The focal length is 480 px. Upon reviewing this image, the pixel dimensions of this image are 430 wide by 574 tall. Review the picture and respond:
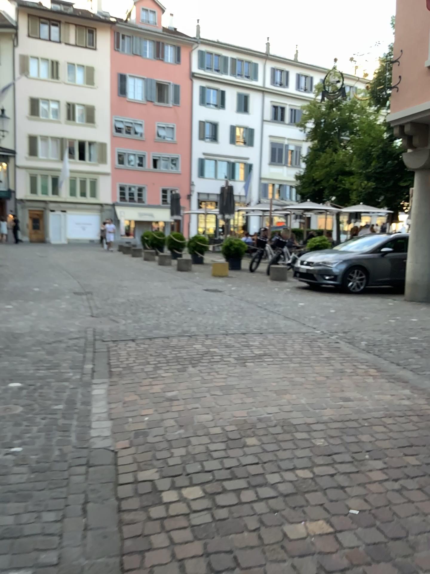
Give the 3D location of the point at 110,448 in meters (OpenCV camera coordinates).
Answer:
(-0.62, 0.99, 2.85)

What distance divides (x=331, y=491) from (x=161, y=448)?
1.01 m

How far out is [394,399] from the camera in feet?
11.9

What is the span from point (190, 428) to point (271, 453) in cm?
59

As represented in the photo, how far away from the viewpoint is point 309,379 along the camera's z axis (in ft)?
13.5

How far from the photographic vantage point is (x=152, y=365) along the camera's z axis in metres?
4.57

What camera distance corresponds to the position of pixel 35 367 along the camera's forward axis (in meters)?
4.46

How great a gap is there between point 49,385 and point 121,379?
1.92 ft

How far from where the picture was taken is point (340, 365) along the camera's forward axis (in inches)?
179

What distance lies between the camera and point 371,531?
204 centimetres

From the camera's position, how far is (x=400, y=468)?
2561mm

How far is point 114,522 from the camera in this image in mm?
2148

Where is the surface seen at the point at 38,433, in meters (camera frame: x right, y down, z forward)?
(-1.11, 0.96, 3.05)

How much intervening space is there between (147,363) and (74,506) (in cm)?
240

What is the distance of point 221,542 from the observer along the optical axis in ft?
6.46

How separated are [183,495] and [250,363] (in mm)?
2364

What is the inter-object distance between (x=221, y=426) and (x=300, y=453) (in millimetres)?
581

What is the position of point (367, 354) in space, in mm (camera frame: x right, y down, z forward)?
(1581, 758, 4965)
